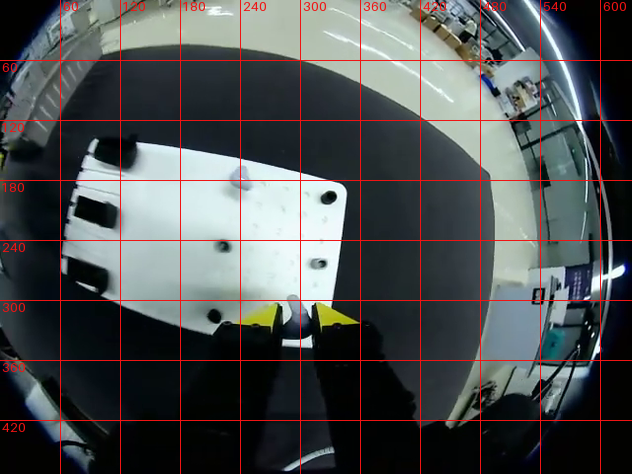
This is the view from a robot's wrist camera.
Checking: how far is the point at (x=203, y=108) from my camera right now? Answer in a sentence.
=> The range from the camera to the point at (x=203, y=108) is 177 millimeters.
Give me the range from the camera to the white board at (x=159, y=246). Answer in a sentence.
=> The camera's distance to the white board at (x=159, y=246) comes out to 148 millimeters.
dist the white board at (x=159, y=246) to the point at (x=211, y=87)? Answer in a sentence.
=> The straight-line distance between the white board at (x=159, y=246) and the point at (x=211, y=87) is 182 millimeters.
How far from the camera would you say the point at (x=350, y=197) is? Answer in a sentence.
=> Looking through the camera, the point at (x=350, y=197) is about 208 millimeters away.
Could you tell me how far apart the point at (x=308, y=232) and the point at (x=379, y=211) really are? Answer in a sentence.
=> From the point at (x=308, y=232) to the point at (x=379, y=211) it is 87 millimeters.
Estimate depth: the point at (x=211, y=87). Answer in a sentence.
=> The z-distance from the camera to the point at (x=211, y=87) is 181 millimeters.
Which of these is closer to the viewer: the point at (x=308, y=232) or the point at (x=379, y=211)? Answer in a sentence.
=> Comparing how far the point at (x=308, y=232) and the point at (x=379, y=211) are from the camera, the nearer is the point at (x=308, y=232).
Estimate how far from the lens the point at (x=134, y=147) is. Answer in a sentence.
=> In this image, the depth of the point at (x=134, y=147) is roughly 123 millimeters.
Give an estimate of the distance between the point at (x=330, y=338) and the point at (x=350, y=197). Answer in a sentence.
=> The actual distance between the point at (x=330, y=338) and the point at (x=350, y=197) is close to 150 millimeters.
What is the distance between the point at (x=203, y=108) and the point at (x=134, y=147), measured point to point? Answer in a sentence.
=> The vector from the point at (x=203, y=108) to the point at (x=134, y=147) has a length of 89 millimeters.
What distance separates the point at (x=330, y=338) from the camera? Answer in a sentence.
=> The point at (x=330, y=338) is at a depth of 89 millimeters.
